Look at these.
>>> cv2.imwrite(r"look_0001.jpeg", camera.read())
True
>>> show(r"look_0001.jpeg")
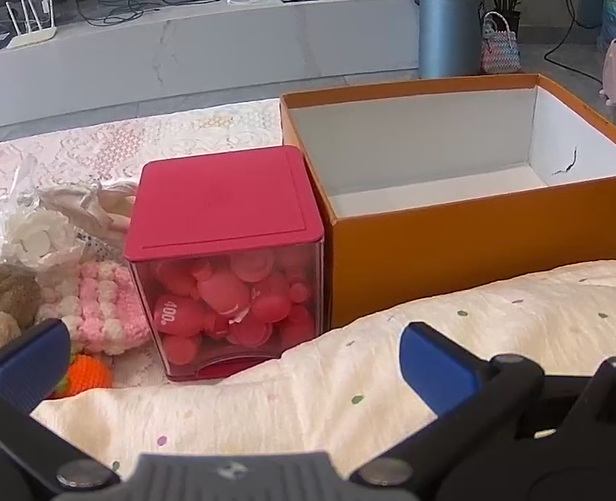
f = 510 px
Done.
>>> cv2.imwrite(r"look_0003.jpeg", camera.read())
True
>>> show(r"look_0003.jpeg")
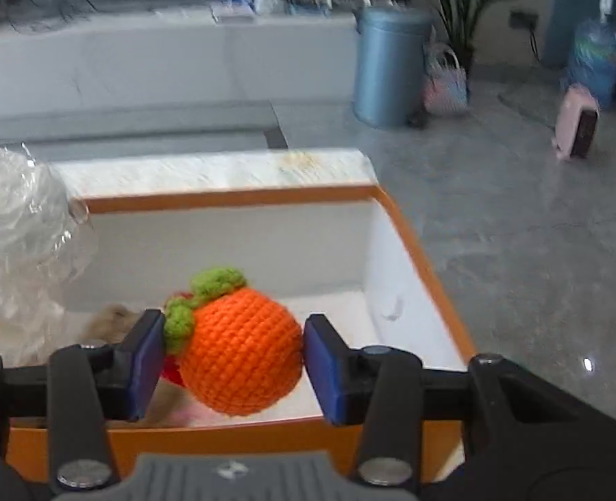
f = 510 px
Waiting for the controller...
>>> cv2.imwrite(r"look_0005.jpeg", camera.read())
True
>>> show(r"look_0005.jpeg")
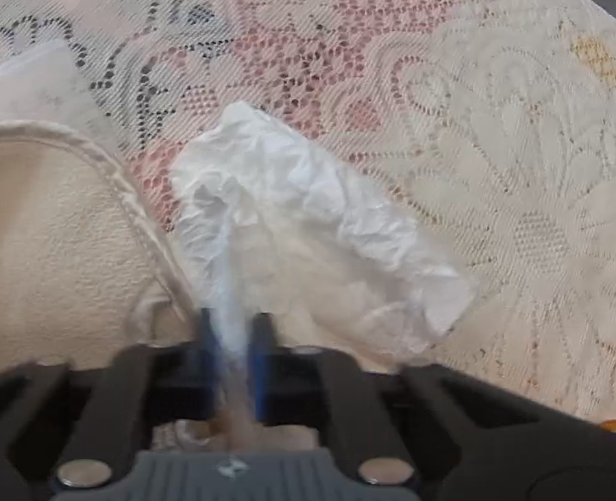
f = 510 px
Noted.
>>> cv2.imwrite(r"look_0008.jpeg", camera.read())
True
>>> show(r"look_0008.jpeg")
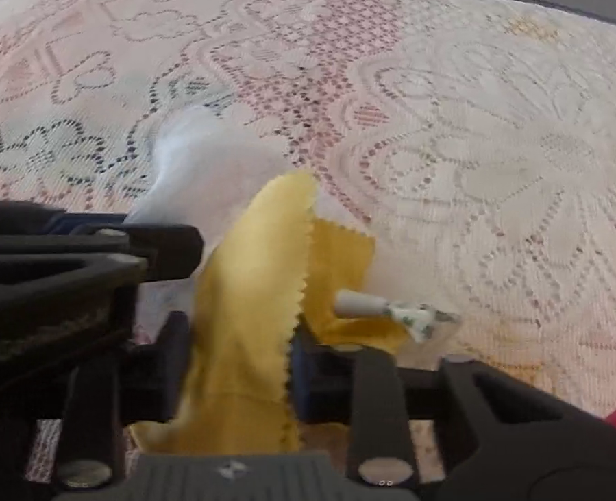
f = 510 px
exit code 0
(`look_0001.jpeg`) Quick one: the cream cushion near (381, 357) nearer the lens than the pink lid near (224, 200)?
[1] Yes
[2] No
[1] Yes

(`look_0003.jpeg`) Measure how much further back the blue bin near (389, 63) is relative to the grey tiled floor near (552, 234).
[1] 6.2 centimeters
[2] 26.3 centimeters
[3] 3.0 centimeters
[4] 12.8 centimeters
[2] 26.3 centimeters

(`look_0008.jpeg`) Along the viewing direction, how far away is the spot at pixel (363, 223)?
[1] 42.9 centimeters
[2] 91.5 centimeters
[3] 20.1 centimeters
[3] 20.1 centimeters

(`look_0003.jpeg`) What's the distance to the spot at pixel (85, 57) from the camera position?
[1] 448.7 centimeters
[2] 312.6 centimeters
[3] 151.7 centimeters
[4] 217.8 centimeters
[3] 151.7 centimeters

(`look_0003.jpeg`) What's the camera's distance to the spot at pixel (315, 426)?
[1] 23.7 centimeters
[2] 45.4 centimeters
[1] 23.7 centimeters

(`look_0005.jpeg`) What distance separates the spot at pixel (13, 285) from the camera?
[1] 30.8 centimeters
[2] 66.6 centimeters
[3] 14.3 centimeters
[3] 14.3 centimeters

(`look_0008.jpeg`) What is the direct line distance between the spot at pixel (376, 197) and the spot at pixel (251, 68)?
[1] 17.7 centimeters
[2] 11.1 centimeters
[2] 11.1 centimeters

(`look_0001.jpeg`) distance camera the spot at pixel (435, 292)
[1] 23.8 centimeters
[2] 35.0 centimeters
[2] 35.0 centimeters

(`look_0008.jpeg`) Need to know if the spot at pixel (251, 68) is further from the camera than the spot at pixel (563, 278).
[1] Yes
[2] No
[1] Yes

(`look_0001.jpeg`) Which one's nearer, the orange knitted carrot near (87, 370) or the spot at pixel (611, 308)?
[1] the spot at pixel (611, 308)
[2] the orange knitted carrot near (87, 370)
[1] the spot at pixel (611, 308)

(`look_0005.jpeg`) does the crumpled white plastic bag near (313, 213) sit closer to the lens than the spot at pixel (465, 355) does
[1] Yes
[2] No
[1] Yes

